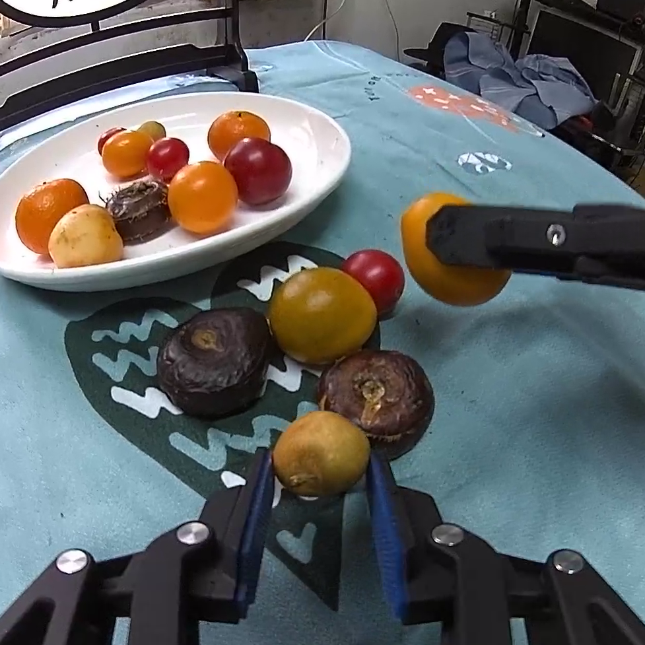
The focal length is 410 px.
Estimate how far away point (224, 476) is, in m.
0.137
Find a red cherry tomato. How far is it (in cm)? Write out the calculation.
Position in the image: (375, 279)
Endpoints: (359, 251), (397, 302)
Size in the image = √((397 - 359)² + (302 - 251)²) = 64 px
Real size ≈ 2.8 cm
Depth = focal length · real size / size in the image = 410 · 2.8 / 64 = 17.9 cm
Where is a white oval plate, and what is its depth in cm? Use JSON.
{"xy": [311, 127], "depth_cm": 26.9}
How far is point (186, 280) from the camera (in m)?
0.190
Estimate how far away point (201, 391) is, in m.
0.137
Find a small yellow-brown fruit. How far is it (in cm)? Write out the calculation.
Position in the image: (321, 454)
Endpoints: (280, 435), (361, 479)
Size in the image = √((361 - 280)² + (479 - 435)²) = 92 px
Real size ≈ 2.7 cm
Depth = focal length · real size / size in the image = 410 · 2.7 / 92 = 12.0 cm
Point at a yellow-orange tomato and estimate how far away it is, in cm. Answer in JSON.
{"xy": [321, 315], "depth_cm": 14.8}
